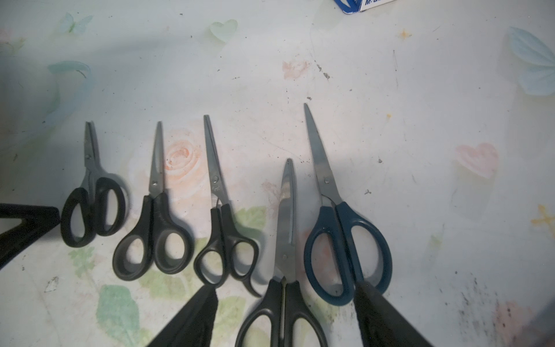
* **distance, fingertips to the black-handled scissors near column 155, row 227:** 135 mm
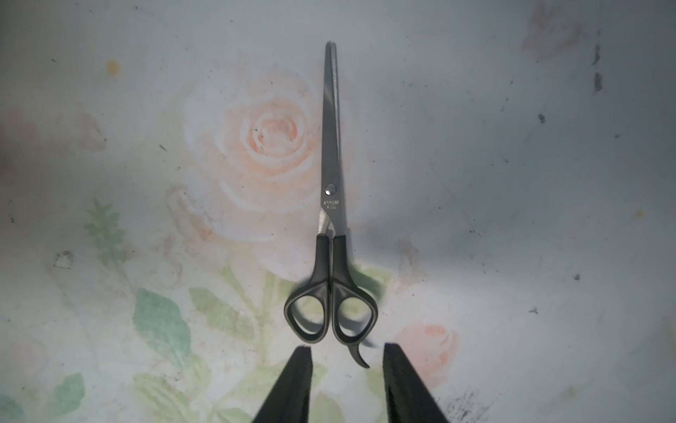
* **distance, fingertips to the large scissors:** 48 mm
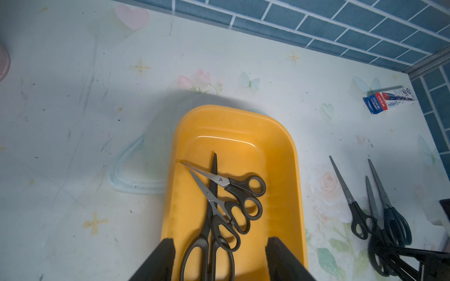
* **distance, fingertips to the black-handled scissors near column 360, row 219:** 337 mm
